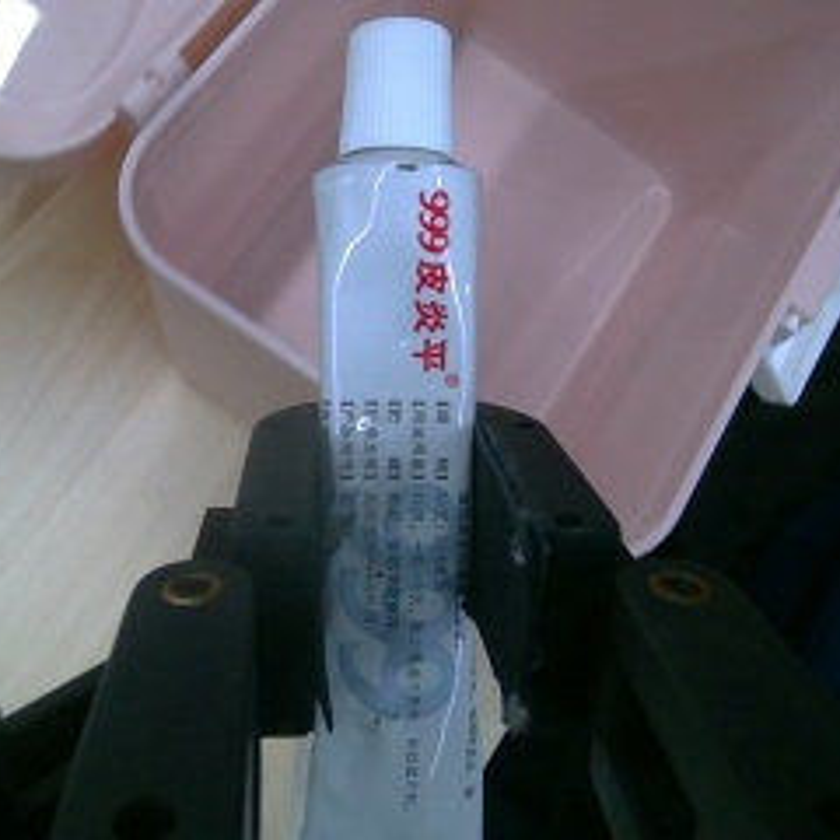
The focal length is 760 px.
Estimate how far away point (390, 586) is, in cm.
9.7
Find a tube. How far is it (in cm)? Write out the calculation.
Position in the image: (404, 330)
Opposite edges: (327, 428), (470, 428)
Apparent size = 470 - 327 = 143 px
Actual size ≈ 1.9 cm
Distance = focal length * actual size / apparent size = 760 * 1.9 / 143 = 10.1 cm
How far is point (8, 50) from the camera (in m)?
0.19
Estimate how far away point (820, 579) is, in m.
0.36
